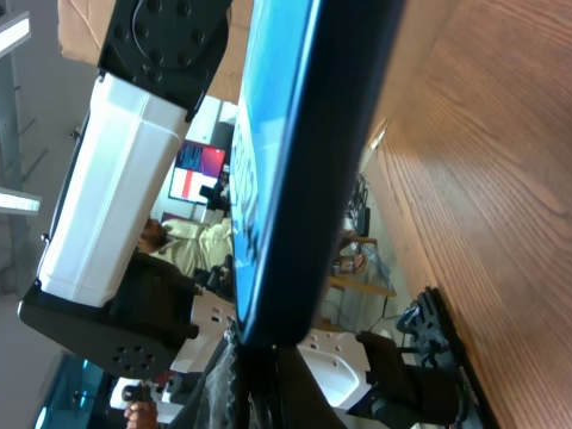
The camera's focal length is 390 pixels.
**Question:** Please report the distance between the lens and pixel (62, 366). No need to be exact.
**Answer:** ~4.52 m

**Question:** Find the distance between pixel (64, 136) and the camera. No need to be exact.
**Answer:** ~4.33 m

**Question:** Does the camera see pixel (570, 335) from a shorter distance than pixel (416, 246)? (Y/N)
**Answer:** Y

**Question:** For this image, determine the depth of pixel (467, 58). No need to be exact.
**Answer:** ~0.63 m

